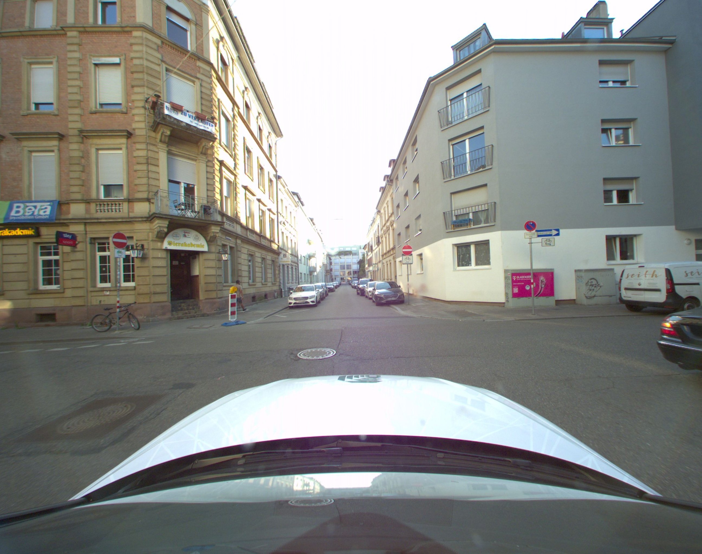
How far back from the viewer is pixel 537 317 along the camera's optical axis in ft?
30.6

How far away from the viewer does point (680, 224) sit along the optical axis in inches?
471

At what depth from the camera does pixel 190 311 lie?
12.4m

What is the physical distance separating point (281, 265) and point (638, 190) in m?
25.5

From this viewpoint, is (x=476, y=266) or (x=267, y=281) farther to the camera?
(x=267, y=281)

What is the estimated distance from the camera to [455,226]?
13.5 m

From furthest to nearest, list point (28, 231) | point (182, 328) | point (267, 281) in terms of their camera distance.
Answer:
point (267, 281) > point (28, 231) > point (182, 328)

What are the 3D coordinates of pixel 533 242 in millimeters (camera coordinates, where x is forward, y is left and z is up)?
(11906, -8066, 1492)

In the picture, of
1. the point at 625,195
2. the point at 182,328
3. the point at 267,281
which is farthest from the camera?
the point at 267,281

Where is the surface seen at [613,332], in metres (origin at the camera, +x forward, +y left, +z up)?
(6.36, -6.23, -1.37)

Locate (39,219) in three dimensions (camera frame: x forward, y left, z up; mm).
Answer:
(10984, 13242, 2301)

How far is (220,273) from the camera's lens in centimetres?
1352

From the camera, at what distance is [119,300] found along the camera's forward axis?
30.9 feet

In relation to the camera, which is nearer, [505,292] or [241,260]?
[505,292]

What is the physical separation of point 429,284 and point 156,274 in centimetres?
1412

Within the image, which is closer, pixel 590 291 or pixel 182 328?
pixel 182 328

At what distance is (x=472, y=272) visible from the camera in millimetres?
12744

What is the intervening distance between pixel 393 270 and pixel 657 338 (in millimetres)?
25262

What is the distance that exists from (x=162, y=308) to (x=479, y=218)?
15103mm

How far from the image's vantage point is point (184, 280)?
13730 mm

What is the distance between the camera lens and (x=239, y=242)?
53.0 feet

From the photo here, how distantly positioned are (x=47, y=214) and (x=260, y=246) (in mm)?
10965

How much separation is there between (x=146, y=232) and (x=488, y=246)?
50.6 ft
